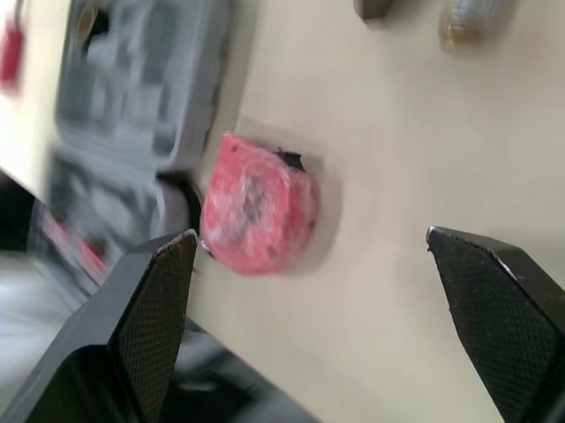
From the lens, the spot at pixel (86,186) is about 0.291 metres away.
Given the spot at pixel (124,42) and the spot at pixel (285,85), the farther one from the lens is the spot at pixel (124,42).
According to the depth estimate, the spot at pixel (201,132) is 0.189 metres from the camera.
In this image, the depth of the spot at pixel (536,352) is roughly 0.060 metres.
